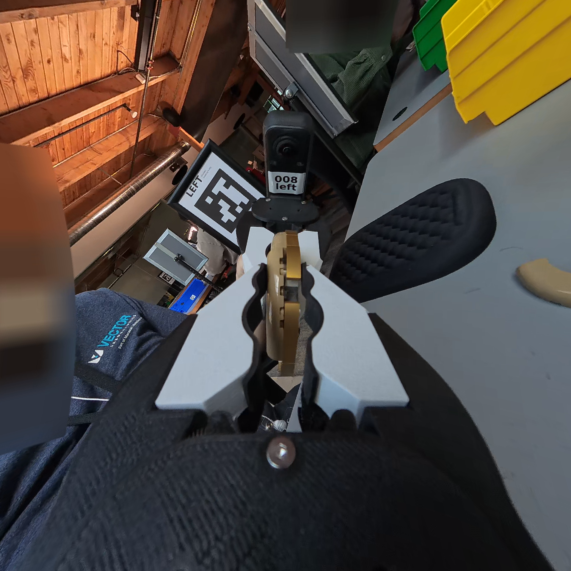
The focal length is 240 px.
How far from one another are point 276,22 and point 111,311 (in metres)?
0.604

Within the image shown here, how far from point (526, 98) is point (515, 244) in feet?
0.629

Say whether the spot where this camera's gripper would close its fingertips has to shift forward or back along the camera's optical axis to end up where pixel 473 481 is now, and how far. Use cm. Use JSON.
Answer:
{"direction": "back", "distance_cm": 10.4}

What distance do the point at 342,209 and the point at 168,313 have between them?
2.427m

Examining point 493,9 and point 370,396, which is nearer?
point 370,396

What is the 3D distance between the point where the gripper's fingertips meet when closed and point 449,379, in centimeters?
13.2

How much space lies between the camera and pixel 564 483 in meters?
0.100

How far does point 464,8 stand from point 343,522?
0.565m

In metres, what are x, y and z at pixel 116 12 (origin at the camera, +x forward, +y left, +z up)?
(3.022, 2.137, 3.439)

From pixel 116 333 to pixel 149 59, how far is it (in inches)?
191.30

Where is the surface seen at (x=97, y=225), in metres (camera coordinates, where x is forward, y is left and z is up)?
(4.587, 3.607, 1.147)

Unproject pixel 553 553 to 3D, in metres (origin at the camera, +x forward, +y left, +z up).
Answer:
(0.093, -0.104, -0.104)

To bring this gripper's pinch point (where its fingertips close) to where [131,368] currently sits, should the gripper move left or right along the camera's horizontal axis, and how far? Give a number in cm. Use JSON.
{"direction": "left", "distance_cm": 21.0}

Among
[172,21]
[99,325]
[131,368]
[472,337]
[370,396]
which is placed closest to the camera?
[370,396]

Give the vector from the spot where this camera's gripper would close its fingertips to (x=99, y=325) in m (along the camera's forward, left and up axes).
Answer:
(0.221, 0.289, -0.076)

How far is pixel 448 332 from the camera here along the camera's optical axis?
176 millimetres

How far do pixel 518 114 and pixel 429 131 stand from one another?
6.20 inches

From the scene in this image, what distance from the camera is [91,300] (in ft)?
1.338

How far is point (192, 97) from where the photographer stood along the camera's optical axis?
16.139ft

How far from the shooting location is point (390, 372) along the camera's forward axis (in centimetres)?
7.1

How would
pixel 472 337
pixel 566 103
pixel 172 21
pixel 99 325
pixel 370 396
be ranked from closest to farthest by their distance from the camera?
pixel 370 396 → pixel 472 337 → pixel 566 103 → pixel 99 325 → pixel 172 21

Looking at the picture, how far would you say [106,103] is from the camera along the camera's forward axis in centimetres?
349.3

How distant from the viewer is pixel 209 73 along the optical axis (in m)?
4.539

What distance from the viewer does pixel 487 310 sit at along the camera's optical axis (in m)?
0.164

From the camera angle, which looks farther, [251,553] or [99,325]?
[99,325]

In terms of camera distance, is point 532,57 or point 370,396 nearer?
point 370,396

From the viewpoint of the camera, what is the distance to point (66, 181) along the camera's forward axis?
3.874 meters
